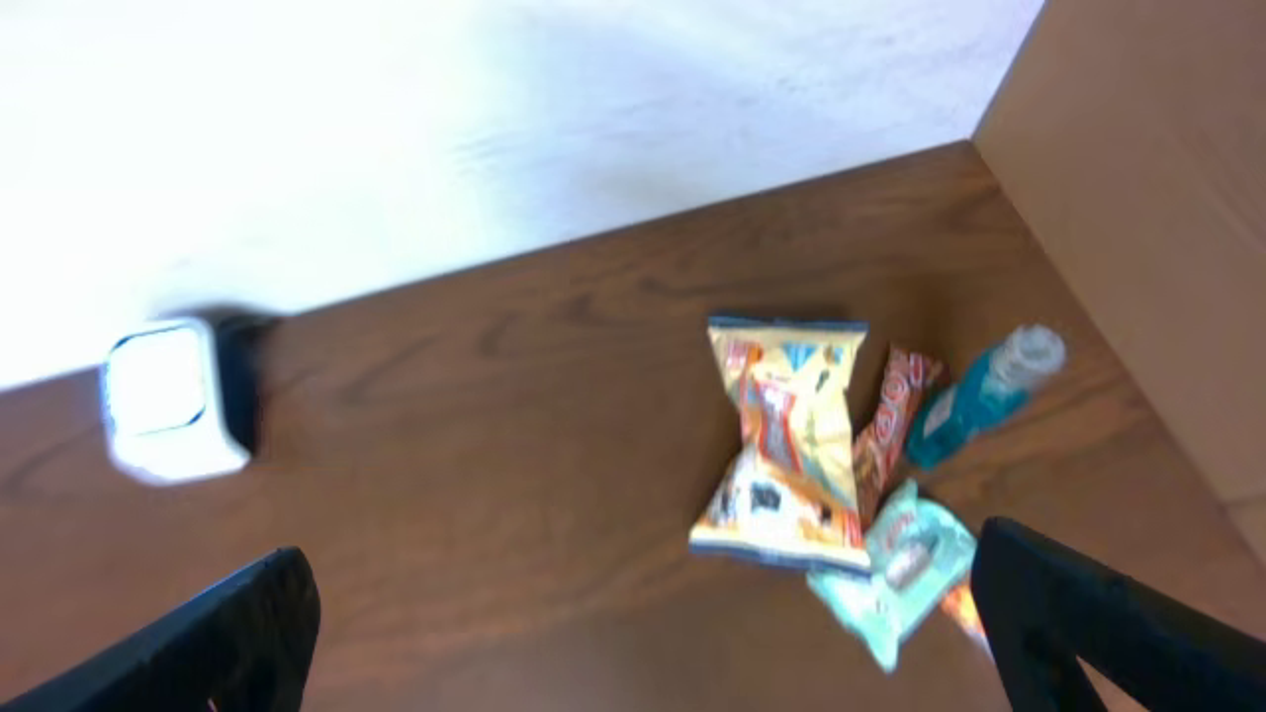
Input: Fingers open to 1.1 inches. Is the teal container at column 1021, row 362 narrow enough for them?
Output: No
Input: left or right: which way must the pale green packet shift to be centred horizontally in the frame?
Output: Left
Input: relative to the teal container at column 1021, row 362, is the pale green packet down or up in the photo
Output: Down
